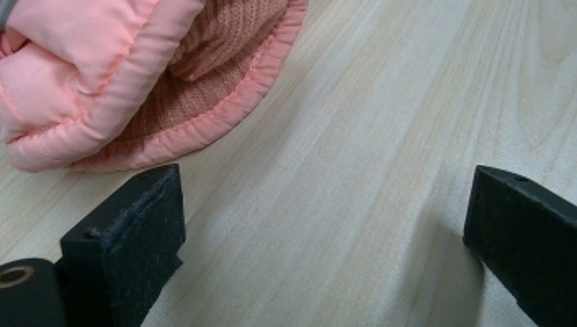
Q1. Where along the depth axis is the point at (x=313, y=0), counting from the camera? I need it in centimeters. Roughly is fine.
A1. 15 cm

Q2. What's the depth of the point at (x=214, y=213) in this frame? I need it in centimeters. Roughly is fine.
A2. 11 cm

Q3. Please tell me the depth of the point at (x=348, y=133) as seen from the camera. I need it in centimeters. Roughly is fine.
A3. 12 cm

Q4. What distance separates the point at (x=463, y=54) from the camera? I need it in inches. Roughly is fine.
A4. 5 in

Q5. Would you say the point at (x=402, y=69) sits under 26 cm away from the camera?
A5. Yes

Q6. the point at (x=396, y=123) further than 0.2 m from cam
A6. No

